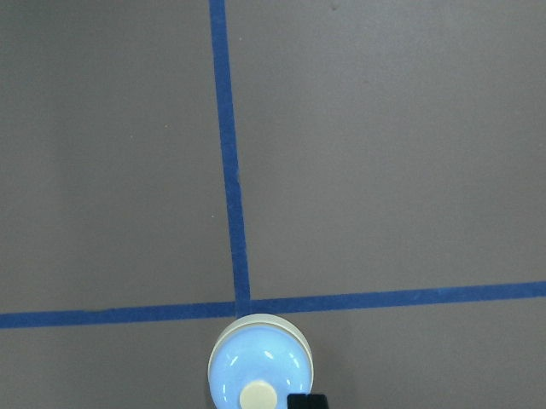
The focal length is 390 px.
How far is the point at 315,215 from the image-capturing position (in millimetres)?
247

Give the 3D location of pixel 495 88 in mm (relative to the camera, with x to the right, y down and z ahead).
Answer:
(136, -71, 241)

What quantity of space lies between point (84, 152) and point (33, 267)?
3.23 inches

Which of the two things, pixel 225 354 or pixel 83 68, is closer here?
pixel 225 354

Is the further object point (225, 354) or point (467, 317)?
point (467, 317)

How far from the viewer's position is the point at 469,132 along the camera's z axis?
0.242 meters

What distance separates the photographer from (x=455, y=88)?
242 millimetres

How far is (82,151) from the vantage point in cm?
25.1

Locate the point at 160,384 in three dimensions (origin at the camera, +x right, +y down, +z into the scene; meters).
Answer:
(-0.073, 0.118, 0.254)

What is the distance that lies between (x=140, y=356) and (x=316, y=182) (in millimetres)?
159

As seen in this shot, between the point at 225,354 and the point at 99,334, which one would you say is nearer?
the point at 225,354

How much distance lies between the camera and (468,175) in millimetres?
243

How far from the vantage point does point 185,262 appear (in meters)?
0.251

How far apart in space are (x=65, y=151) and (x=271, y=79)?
0.457 ft

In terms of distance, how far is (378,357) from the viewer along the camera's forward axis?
249 millimetres

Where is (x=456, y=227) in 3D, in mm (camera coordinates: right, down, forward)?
(114, 15, 244)

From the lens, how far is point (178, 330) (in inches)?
9.94

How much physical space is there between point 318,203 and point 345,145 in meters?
0.040

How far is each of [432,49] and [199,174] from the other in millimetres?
164

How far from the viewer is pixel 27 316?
256 millimetres

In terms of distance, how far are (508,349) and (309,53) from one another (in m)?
0.224
